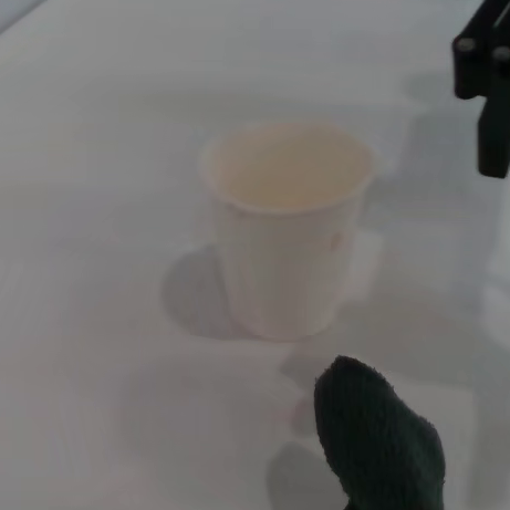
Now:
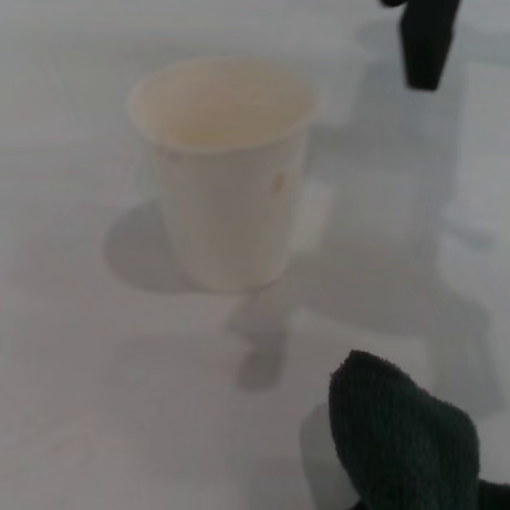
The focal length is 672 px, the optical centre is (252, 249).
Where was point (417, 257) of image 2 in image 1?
[460, 312]
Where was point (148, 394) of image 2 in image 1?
[205, 436]
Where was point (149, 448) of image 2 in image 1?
[207, 490]
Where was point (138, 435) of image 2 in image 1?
[196, 476]
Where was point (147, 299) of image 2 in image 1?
[202, 343]
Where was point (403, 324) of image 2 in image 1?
[447, 378]
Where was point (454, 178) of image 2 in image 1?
[494, 235]
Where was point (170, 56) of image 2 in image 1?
[220, 107]
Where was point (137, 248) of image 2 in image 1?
[192, 293]
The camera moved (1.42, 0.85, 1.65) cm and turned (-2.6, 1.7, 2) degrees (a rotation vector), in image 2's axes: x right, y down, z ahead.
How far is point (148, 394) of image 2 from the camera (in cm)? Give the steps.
In image 1: (205, 436)
Lens distortion: small
Corrected for the turn = (205, 436) rotated by (2.6, -1.7, -2) degrees = (192, 406)
Disparity in x = 192 - 148 = 44 px
Pixels from centre = 192 - 252 = -60 px
Depth = (focal length * move right - pixels from centre * move ahead) / disparity = (672 * 1.42 - (-60) * 1.65) / 44 = (954.24 - (-99)) / 44 = 1053.24 / 44 = 23.9 cm
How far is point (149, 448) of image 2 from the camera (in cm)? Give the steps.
In image 1: (207, 490)
Lens distortion: small
Corrected for the turn = (207, 490) rotated by (2.6, -1.7, -2) degrees = (196, 458)
Disparity in x = 196 - 149 = 47 px
Pixels from centre = 196 - 252 = -56 px
Depth = (focal length * move right - pixels from centre * move ahead) / disparity = (672 * 1.42 - (-56) * 1.65) / 47 = (954.24 - (-92.4)) / 47 = 1046.64 / 47 = 22.3 cm
